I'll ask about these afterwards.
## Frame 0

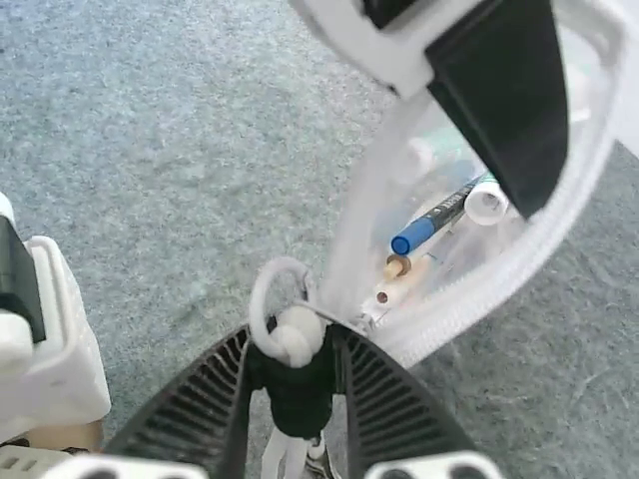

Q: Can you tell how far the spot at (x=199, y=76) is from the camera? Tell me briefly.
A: I'd estimate 41.8 centimetres.
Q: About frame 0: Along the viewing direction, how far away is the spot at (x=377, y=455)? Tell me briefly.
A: Its depth is about 8.1 centimetres.
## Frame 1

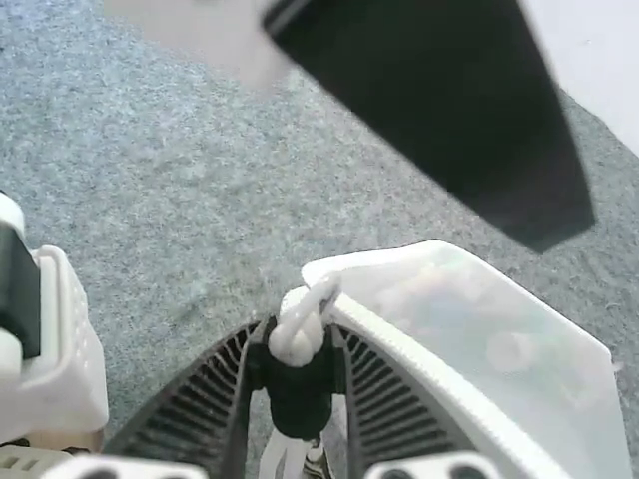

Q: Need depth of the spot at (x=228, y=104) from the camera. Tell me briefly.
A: Estimated at 40.0 centimetres.
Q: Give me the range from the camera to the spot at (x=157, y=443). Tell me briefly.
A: Maybe 8.0 centimetres.
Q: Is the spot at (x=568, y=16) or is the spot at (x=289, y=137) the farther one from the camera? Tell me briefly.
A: The spot at (x=568, y=16), it's more distant.
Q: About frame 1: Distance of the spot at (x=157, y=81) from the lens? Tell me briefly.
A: I'd estimate 40.2 centimetres.
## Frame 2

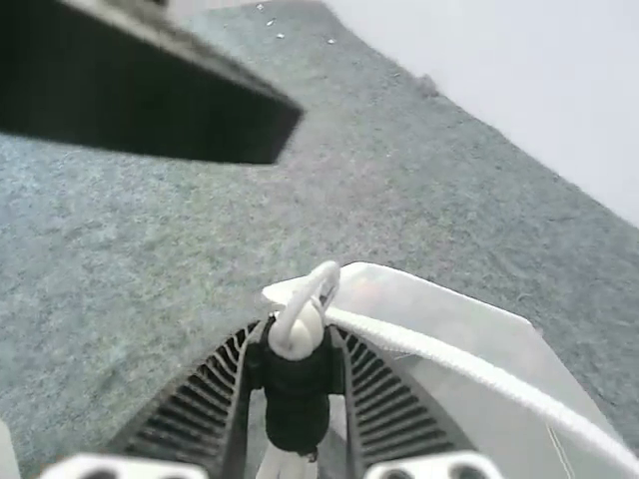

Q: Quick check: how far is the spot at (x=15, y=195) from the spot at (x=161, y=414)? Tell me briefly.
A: ~34.9 centimetres
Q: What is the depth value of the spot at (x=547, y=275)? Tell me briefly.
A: That's 37.7 centimetres.
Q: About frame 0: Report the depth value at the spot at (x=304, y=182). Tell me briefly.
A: The depth is 36.2 centimetres.
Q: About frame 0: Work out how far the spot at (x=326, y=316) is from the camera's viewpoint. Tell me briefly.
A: Roughly 12.8 centimetres from the viewpoint.
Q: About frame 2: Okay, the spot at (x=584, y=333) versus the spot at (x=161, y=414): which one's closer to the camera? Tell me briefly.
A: That's the spot at (x=161, y=414).
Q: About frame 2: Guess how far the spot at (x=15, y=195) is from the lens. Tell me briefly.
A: Close to 35.5 centimetres.
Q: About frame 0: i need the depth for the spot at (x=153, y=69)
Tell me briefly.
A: I'd say 41.3 centimetres.
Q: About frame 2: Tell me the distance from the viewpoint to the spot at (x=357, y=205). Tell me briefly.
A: Around 39.8 centimetres.
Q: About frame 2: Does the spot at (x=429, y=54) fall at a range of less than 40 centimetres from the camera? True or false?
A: False
